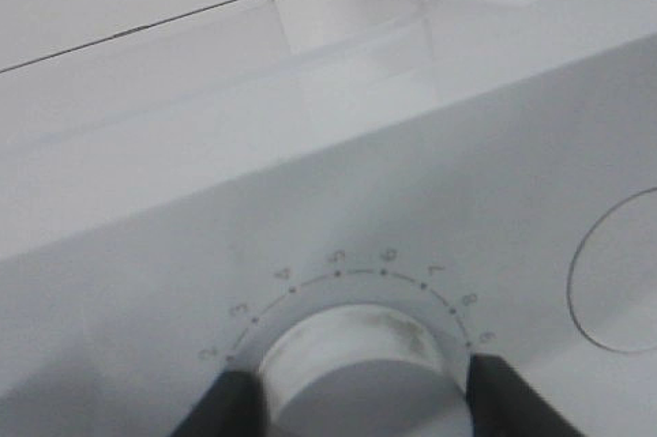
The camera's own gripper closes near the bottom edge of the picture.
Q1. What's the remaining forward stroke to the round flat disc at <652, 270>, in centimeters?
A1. 2.0 cm

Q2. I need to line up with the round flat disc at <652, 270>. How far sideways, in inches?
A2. right by 2.4 in

